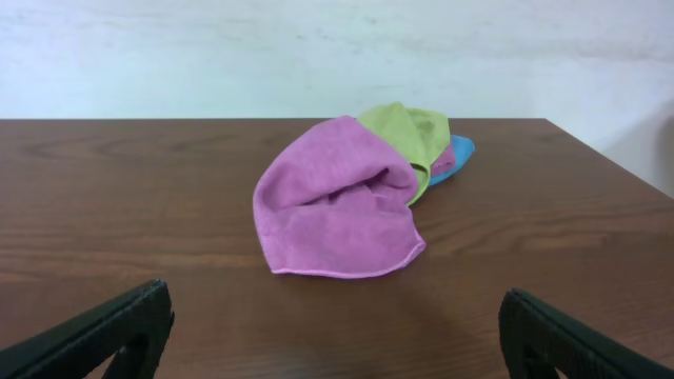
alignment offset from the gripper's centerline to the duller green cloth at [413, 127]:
Right: 99mm, down: 41mm
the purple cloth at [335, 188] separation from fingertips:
260mm
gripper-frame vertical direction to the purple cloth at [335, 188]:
Down
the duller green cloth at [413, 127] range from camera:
439mm
